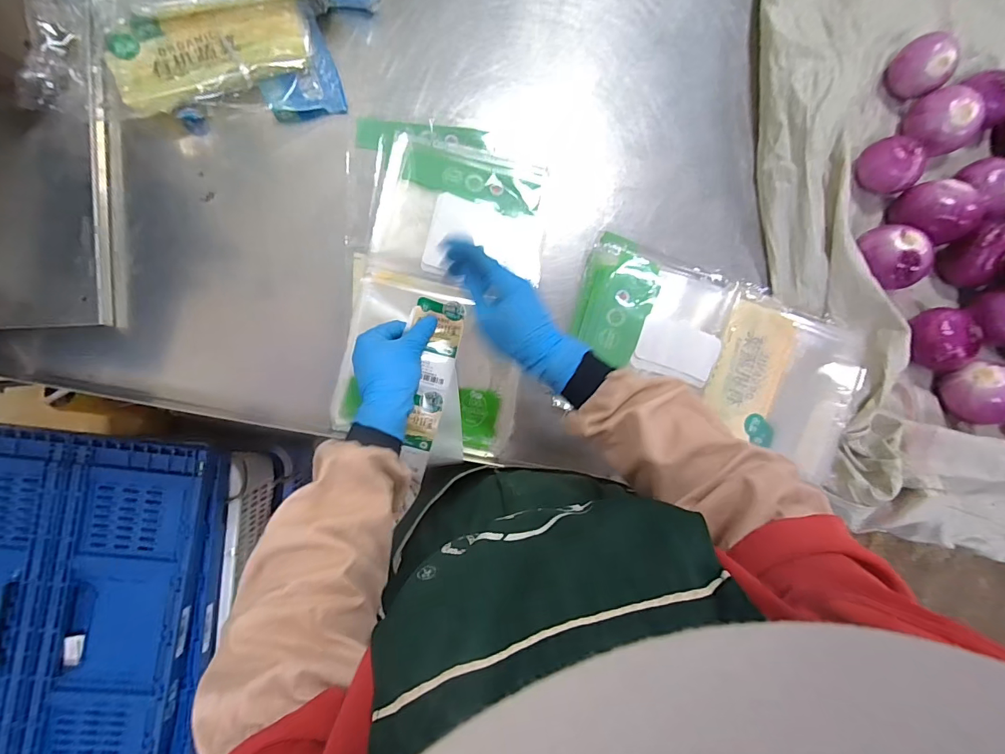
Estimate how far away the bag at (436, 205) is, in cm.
55.3
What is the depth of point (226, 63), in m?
0.49
